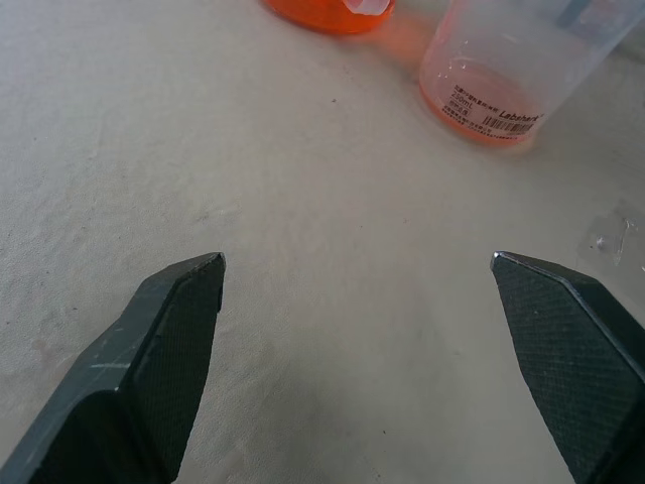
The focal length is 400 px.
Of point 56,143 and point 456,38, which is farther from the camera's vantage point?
point 456,38

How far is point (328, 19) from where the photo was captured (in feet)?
0.709

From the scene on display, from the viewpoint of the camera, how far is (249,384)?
0.114 meters

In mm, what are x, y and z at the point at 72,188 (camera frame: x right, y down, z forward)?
(-85, -19, 134)

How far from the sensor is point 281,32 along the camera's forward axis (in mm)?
220

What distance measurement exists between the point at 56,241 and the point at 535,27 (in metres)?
0.200

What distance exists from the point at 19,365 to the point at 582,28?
228 mm

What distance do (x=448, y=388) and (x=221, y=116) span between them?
139 mm

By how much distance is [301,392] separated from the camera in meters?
0.116

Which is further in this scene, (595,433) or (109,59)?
(109,59)

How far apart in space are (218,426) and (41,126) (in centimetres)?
12.6

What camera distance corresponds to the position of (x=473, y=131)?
8.00 inches

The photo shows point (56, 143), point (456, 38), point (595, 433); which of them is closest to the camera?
point (595, 433)

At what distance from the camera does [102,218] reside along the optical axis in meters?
0.131

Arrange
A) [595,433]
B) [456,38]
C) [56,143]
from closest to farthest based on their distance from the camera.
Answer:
[595,433]
[56,143]
[456,38]

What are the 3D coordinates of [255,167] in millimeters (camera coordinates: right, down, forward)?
(-27, -30, 160)

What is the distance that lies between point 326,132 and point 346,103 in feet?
0.091

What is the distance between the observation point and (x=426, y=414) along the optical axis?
4.74 inches

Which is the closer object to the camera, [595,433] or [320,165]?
[595,433]

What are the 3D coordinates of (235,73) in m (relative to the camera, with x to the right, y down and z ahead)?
(-0.042, -0.082, 0.192)

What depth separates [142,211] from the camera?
13.6cm

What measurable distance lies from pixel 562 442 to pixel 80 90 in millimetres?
196

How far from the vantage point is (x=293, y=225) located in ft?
0.489
